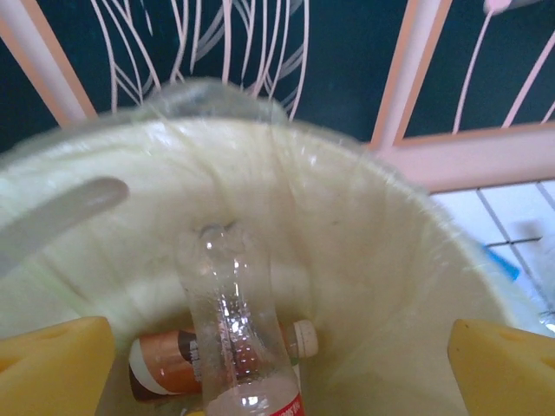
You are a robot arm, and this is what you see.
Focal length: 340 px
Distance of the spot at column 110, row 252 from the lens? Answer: 23.9 centimetres
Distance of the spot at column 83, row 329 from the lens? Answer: 8.2 centimetres
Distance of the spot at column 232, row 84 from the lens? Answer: 34.5 centimetres
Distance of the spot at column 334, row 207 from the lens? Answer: 19.7 centimetres
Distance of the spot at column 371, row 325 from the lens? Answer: 21.1 centimetres
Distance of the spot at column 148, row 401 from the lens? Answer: 29.2 centimetres
